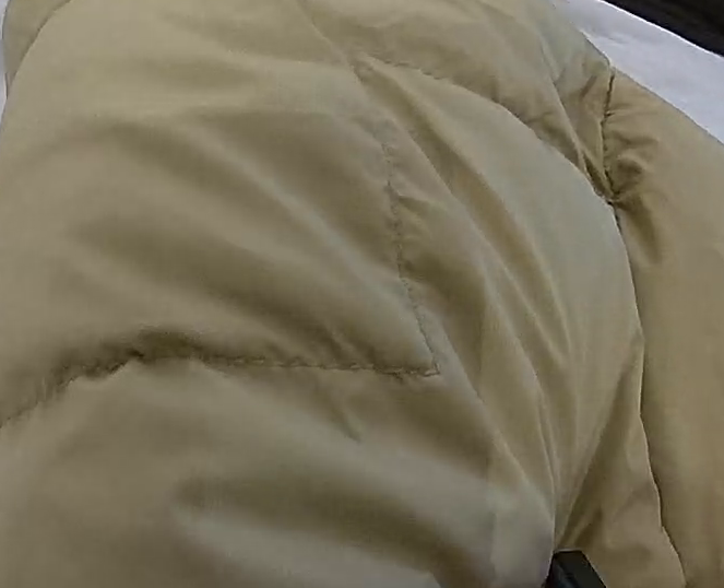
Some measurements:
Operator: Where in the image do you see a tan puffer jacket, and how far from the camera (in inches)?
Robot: (x=308, y=291), 3.9 in
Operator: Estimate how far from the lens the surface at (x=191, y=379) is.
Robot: around 3.5 in
